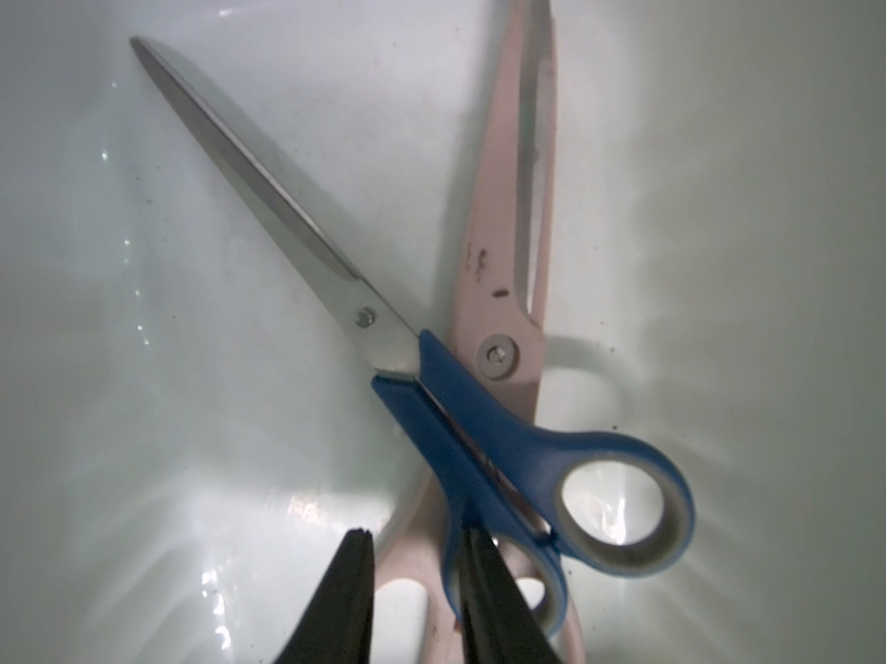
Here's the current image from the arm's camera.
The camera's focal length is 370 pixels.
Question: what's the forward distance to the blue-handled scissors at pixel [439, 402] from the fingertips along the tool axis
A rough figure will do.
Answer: 1 cm.

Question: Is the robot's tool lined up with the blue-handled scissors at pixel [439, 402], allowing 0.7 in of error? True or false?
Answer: False.

